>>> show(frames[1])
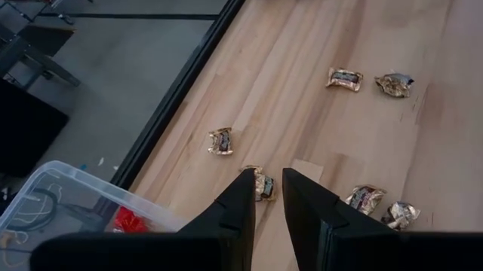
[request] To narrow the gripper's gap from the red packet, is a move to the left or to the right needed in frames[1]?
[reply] left
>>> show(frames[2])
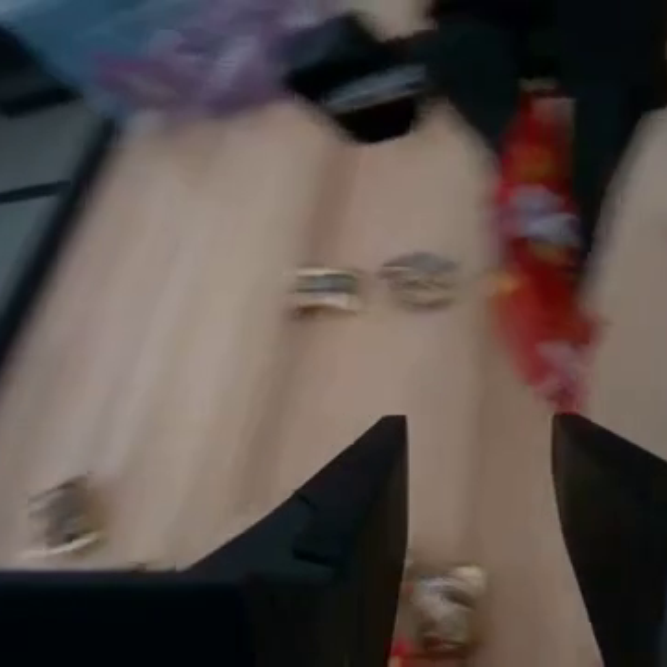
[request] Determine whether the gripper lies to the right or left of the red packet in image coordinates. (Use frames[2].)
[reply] left
